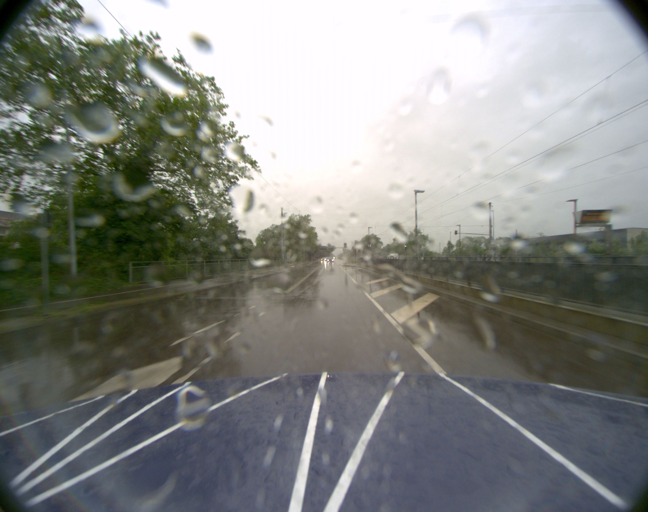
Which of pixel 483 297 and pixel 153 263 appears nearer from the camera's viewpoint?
pixel 483 297

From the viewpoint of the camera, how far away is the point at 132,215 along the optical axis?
1243cm

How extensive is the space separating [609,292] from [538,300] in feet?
4.34

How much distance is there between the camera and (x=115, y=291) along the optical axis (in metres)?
11.2

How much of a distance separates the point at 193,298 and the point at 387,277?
11853 millimetres

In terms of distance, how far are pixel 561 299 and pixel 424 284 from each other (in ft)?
20.7

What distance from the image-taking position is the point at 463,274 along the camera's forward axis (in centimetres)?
773

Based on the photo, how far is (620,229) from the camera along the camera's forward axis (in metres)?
74.9

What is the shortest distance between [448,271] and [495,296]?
8.73 feet

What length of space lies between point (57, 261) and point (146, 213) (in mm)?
4702

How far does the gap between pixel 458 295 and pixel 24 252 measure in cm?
1742

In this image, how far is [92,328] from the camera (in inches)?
248

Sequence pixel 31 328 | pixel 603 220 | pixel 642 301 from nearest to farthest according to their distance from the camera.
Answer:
pixel 642 301, pixel 31 328, pixel 603 220

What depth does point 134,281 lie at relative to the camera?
12.6 metres

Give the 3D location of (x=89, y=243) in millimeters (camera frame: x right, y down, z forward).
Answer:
(-12487, -774, 12043)

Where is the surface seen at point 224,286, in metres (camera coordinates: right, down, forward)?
(-5.88, 1.64, 13.21)

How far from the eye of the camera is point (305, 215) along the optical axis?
59.8 metres

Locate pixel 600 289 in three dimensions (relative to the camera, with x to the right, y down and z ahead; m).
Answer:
(4.55, 0.51, 3.77)

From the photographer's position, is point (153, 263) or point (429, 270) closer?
point (429, 270)

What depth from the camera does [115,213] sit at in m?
12.6

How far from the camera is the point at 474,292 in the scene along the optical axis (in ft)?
23.4

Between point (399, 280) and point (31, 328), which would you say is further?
point (399, 280)

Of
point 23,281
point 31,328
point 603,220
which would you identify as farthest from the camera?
point 603,220
